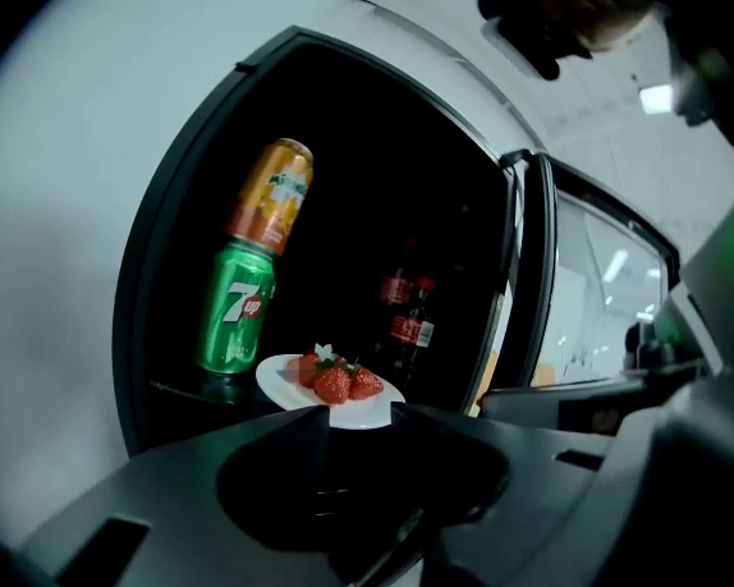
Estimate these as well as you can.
depth reading for the orange can seen at <270, 193> ... 126 millimetres.
the point at <535, 362> depth estimate ... 187 millimetres.
distance camera to the green can seen at <235, 311> ... 119 millimetres.
Euclidean distance the green can seen at <235, 311> to the point at <535, 362> ... 316 millimetres.
distance from camera to the point at <205, 349> ... 109 millimetres.
